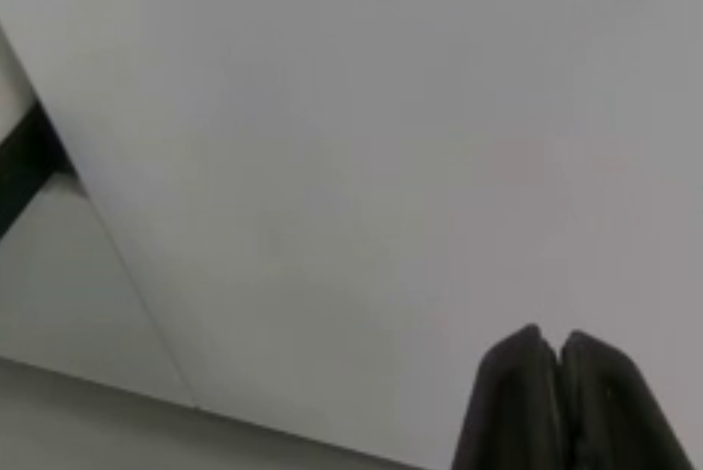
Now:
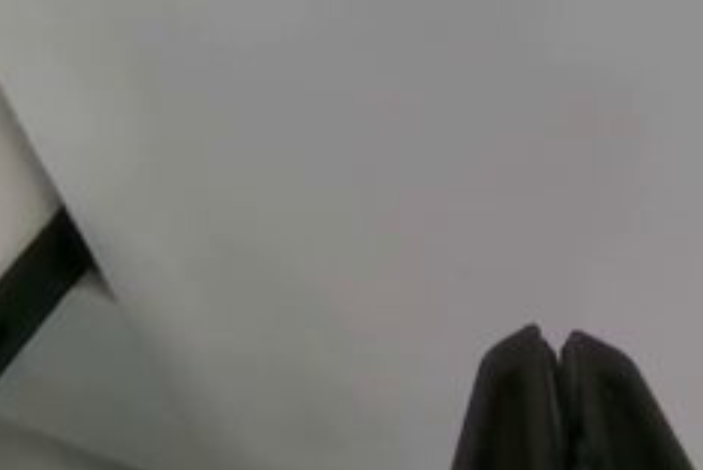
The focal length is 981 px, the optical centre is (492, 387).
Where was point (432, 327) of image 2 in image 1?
[373, 171]
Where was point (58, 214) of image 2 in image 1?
[32, 110]
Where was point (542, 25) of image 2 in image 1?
out of view
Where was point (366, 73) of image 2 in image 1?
out of view
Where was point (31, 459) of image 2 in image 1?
[5, 402]
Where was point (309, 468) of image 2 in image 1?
[272, 351]
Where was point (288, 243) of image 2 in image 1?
[243, 103]
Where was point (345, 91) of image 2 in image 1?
out of view
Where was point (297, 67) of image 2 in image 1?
out of view
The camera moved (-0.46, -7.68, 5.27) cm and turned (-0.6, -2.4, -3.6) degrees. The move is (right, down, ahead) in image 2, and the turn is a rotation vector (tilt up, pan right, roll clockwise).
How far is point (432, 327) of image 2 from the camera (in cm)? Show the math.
In image 1: (373, 171)
Lens distortion: small
Corrected for the turn = (373, 171) rotated by (0.6, 2.4, 3.6) degrees = (428, 155)
Shift in y = 155 - 327 = -172 px
Pixels from centre = 155 - 387 = -232 px
Depth = (focal length * move down - pixels from centre * move ahead) / shift = (981 * (-7.68) - (-232) * 5.27) / (-172) = (-7534.08 - (-1222.64)) / (-172) = -6311.44 / (-172) = 36.7 cm
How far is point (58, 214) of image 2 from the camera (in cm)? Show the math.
In image 1: (32, 110)
Lens distortion: small
Corrected for the turn = (32, 110) rotated by (0.6, 2.4, 3.6) degrees = (98, 77)
Shift in y = 77 - 214 = -137 px
Pixels from centre = 77 - 387 = -310 px
Depth = (focal length * move down - pixels from centre * move ahead) / shift = (981 * (-7.68) - (-310) * 5.27) / (-137) = (-7534.08 - (-1633.7)) / (-137) = -5900.38 / (-137) = 43.1 cm
